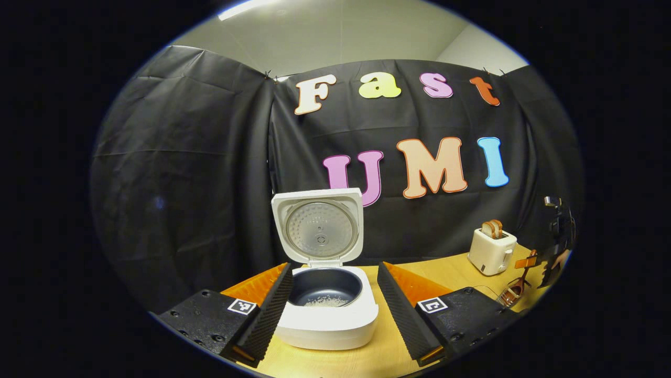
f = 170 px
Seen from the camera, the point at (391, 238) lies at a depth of 74 cm.
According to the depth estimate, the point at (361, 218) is 41 cm from the camera.
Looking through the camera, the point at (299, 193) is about 40 cm away.
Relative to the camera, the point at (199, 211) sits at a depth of 46 cm.
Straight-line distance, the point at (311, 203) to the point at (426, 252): 68 cm.
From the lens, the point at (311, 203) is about 40 cm away.
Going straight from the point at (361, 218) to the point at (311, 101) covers 83 cm.
